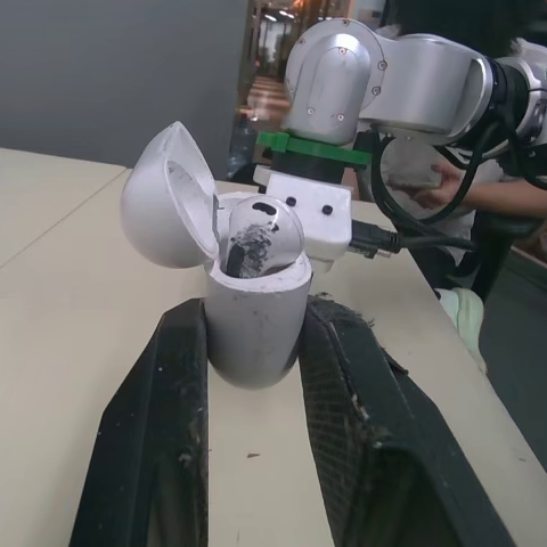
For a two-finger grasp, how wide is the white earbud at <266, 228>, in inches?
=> Approximately 0.5 inches.
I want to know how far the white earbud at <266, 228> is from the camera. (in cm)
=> It's 8.0 centimeters away.
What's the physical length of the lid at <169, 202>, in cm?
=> Roughly 2.7 centimeters.
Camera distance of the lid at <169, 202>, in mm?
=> I'd say 74 millimeters.
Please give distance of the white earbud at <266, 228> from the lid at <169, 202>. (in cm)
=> I get 1.8 centimeters.
